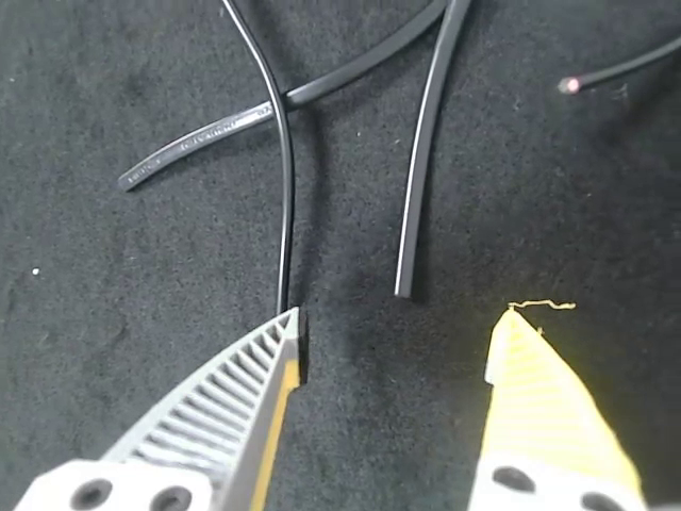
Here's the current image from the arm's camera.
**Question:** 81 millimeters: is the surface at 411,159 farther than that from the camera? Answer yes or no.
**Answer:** Yes.

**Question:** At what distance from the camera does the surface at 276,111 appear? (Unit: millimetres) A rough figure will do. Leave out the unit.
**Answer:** 148

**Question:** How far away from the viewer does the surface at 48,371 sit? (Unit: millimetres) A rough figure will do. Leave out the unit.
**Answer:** 179

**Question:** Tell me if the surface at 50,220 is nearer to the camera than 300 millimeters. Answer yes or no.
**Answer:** Yes.

